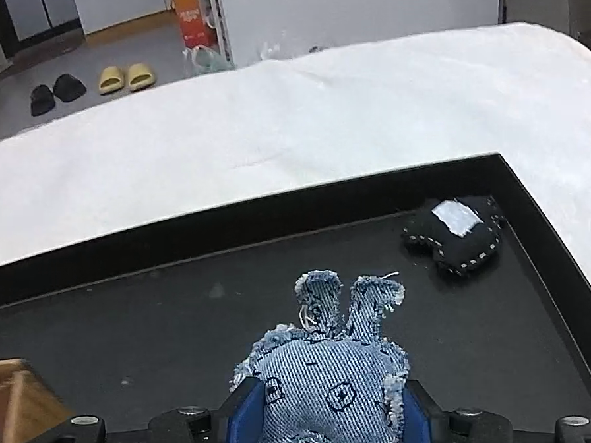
**Question:** Seen from the camera, does the denim plush near x=331, y=382 have to move closer or farther to get over to the black tray near x=140, y=322?
**Answer:** farther

**Question:** quick one: does the black tray near x=140, y=322 move right or left to get to the denim plush near x=331, y=382?
**Answer:** right

**Question:** Is the gripper opening of 30 mm wide enough to fit around the small black plush near x=459, y=230? Answer yes or no.
**Answer:** no

**Question:** Someone wants to drag the box near x=188, y=0 to the denim plush near x=331, y=382. Do they drag it right or left in the picture?
**Answer:** right

